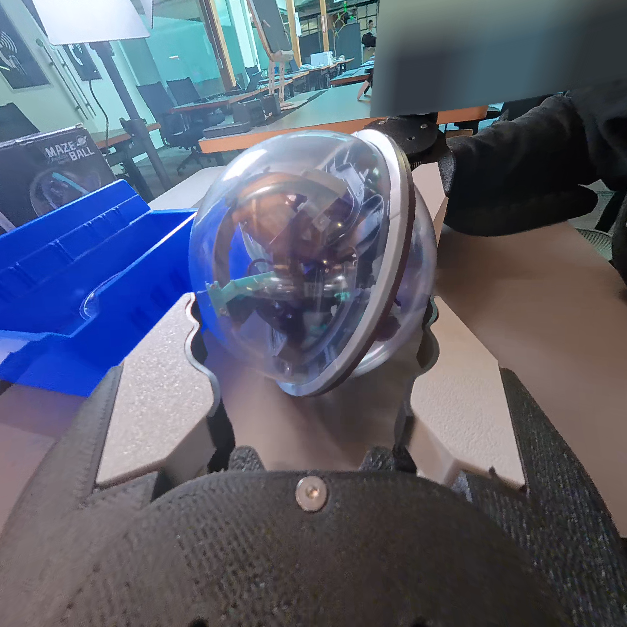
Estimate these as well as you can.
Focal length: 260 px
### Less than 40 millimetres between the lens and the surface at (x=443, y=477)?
No

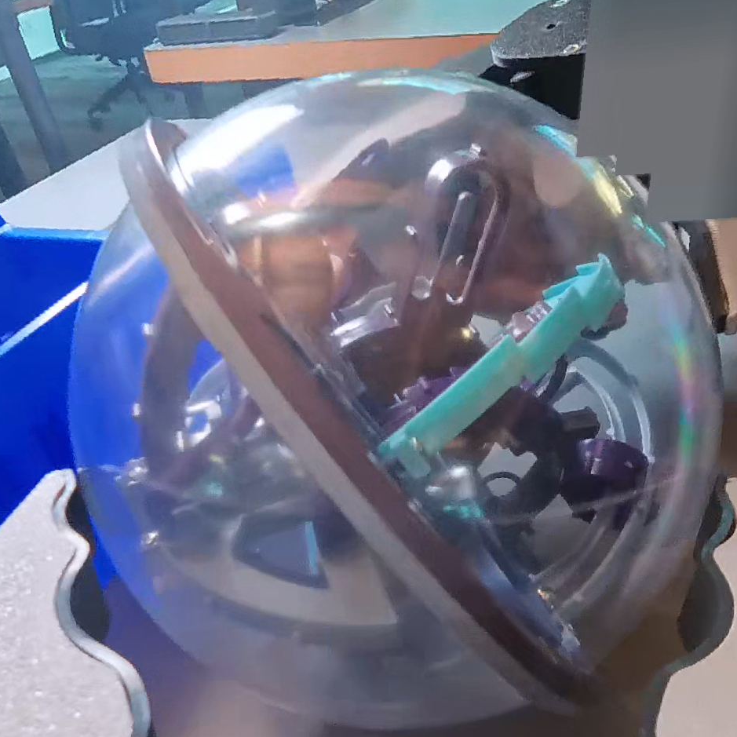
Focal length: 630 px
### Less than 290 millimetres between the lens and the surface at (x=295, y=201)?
Yes

